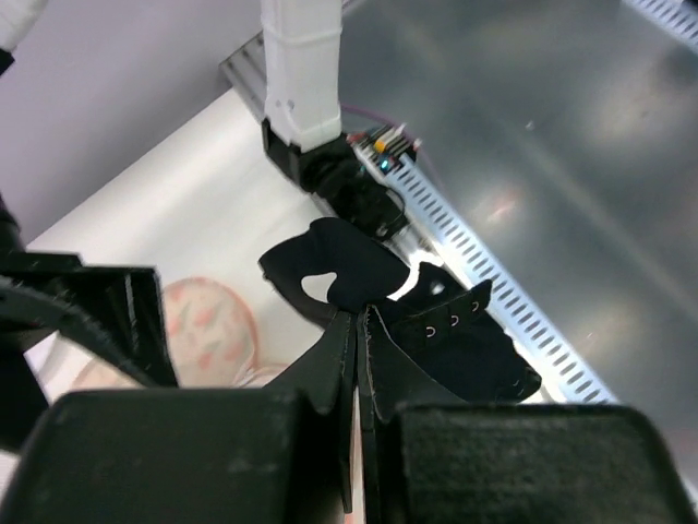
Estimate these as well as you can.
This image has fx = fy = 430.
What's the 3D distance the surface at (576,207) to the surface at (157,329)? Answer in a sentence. The Euclidean distance from the surface at (576,207) to the surface at (157,329) measures 17.7in.
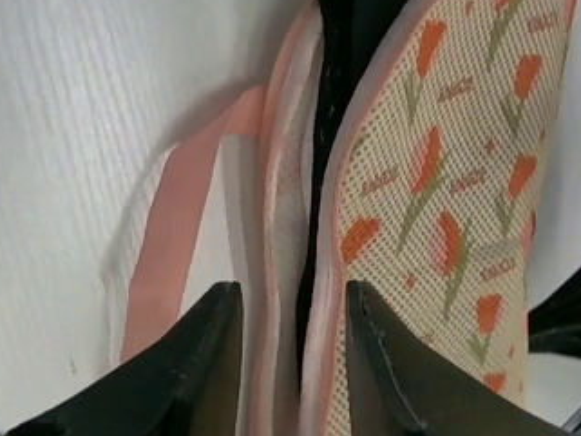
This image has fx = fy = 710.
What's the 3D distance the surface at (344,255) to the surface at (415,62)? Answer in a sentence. The Euclidean distance from the surface at (344,255) to the surface at (415,62) measures 3.1in.
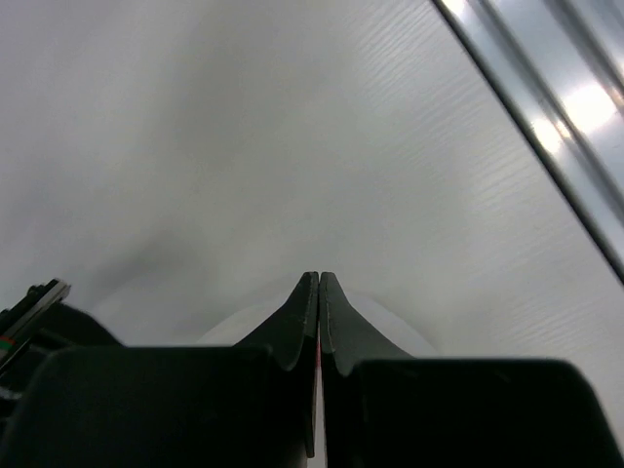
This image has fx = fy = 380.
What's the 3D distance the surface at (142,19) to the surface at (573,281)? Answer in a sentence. The Euclidean distance from the surface at (142,19) to the surface at (573,281) measures 13.6in.
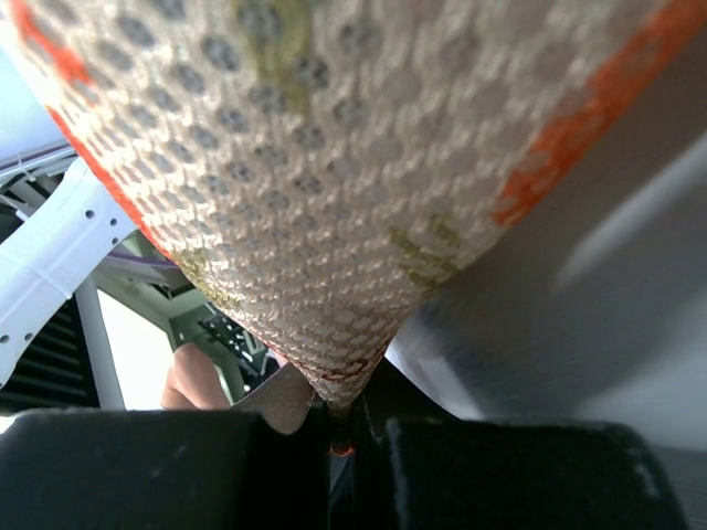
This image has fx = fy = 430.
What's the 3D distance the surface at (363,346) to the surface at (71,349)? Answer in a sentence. The Euclidean distance from the surface at (363,346) to the surface at (71,349) measures 161.0in.
